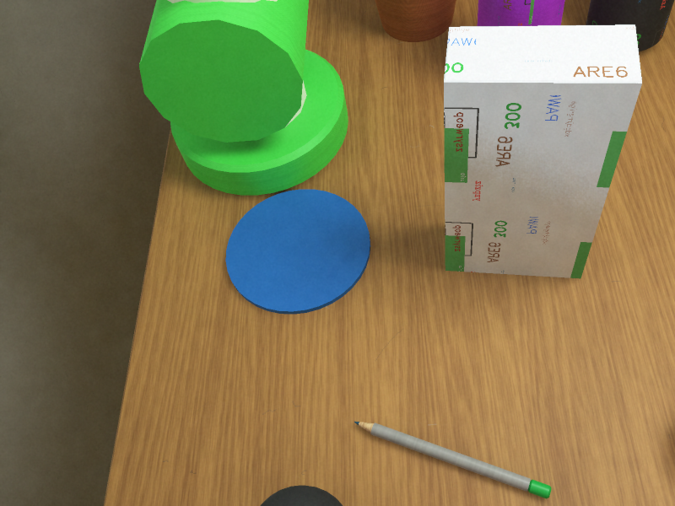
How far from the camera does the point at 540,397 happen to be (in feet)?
1.335

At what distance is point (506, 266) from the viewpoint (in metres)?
0.446

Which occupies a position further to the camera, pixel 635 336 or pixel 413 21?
pixel 413 21

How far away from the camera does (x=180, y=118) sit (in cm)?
46.8

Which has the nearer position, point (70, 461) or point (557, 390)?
point (557, 390)

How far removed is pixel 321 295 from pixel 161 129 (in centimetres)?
104.8

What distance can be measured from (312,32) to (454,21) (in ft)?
0.418

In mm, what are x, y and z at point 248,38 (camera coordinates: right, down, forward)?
(-54, -129, 409)

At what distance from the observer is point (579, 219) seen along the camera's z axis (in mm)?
393

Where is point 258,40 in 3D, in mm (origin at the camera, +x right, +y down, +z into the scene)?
(-48, -129, 410)

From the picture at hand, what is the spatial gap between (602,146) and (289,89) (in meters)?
0.200

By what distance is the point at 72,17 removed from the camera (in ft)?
3.474

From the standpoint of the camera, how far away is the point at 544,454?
1.275ft

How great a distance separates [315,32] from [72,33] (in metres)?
0.599

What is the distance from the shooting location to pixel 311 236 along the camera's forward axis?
1.607 feet

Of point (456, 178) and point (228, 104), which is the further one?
point (228, 104)

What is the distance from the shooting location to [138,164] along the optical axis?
1.273 metres
